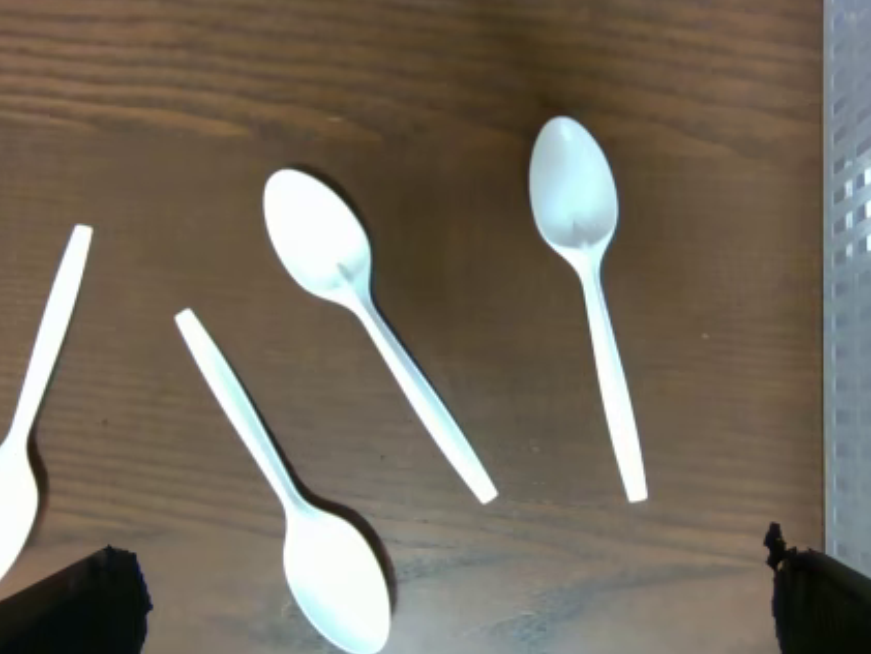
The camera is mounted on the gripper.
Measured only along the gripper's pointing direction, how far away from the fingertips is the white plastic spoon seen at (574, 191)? 224 millimetres.
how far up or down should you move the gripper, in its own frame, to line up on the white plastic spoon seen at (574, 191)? Up: 5 millimetres.
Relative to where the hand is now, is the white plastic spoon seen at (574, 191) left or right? Right.
